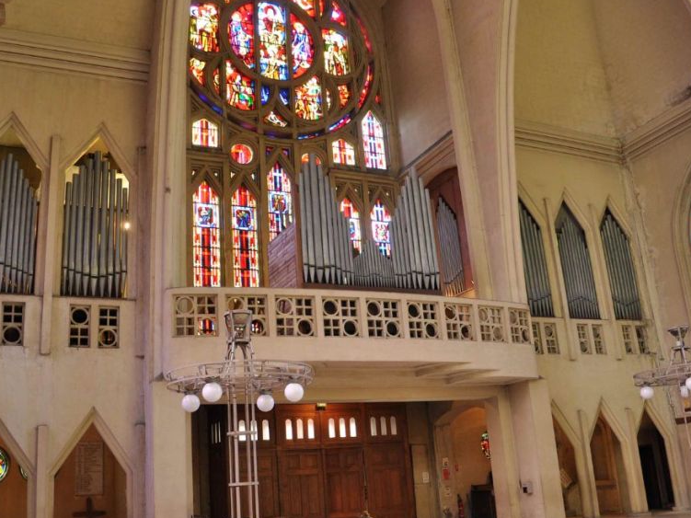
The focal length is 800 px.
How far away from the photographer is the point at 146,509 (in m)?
11.4

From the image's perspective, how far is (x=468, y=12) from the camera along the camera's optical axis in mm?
15707

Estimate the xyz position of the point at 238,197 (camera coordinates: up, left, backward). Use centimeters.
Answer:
(129, 224, -1669)

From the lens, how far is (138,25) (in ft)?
45.8

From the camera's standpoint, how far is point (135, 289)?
12.8 meters

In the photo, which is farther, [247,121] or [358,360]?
[247,121]

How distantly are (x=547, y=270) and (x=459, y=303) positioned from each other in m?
4.04

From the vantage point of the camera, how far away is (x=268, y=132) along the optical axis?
17.5 m

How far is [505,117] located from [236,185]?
5598 millimetres

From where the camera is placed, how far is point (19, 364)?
1161 cm

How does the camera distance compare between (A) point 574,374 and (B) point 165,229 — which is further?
(A) point 574,374

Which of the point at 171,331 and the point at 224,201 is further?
the point at 224,201

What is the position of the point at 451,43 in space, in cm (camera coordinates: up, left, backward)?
(427, -210, -1595)

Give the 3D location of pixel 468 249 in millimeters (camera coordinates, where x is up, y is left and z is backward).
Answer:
(179, -2391, -15636)

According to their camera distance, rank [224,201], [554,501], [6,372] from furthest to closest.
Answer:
[224,201] → [554,501] → [6,372]

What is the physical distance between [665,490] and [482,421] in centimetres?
419

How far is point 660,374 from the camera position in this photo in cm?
1155

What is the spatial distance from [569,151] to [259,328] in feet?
30.5

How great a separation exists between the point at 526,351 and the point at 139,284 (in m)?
6.63

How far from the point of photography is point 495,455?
47.3ft

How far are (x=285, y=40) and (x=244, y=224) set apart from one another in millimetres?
4746

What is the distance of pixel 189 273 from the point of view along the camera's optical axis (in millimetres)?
15043

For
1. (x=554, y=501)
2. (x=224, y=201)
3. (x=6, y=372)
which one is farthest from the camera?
(x=224, y=201)
